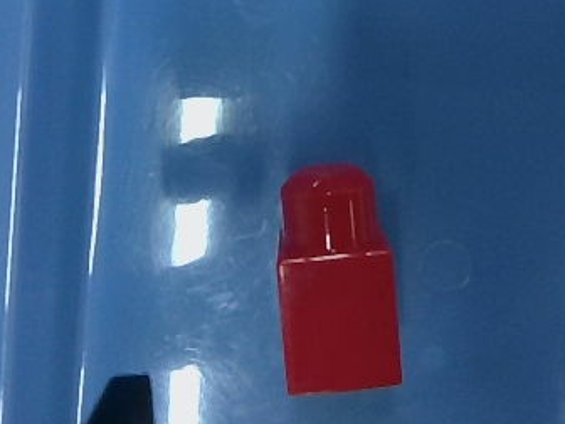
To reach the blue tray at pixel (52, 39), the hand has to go left.
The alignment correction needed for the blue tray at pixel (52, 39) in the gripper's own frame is 8.2 cm left and 7.0 cm up.
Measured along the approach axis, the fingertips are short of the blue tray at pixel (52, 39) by 4.4 cm.
